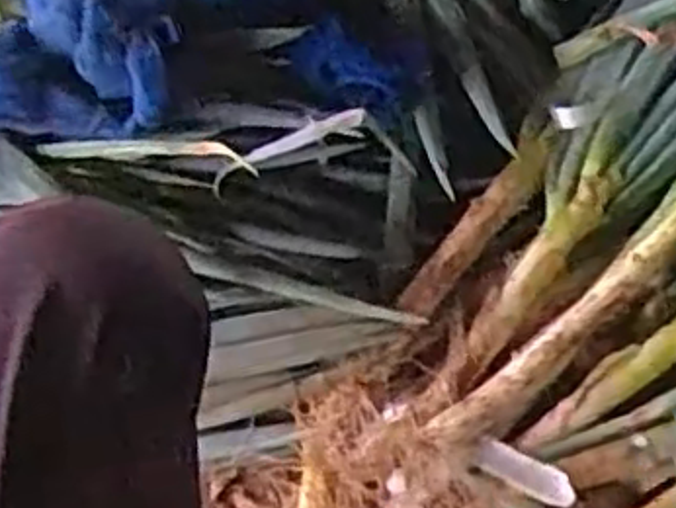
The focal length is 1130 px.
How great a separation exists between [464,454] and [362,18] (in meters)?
0.352

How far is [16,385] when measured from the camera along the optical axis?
0.498 meters

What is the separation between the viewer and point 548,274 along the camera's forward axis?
0.902 m

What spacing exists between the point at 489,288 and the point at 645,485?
18.7 centimetres

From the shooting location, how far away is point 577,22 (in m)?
1.002

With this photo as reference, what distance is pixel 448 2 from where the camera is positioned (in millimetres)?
943

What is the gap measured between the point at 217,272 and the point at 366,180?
16.3cm

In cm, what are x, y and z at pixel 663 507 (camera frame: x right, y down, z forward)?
(23.2, 18.0, 81.0)

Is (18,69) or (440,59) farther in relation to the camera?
(440,59)

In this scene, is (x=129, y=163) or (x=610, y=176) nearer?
(x=129, y=163)

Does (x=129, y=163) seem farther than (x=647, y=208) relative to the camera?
No

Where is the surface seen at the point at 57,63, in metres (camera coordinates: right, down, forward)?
(-0.197, -0.134, 0.803)

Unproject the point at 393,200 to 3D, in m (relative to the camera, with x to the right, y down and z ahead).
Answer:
(0.046, -0.044, 0.935)

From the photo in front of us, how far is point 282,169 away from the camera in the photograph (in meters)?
0.879

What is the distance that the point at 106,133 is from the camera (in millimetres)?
808

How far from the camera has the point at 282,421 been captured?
2.895 feet

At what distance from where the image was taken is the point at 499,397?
83.4 centimetres

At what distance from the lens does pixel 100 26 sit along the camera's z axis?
816mm

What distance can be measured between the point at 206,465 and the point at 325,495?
110 mm

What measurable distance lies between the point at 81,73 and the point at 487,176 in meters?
0.350

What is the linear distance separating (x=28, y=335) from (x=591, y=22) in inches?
26.28
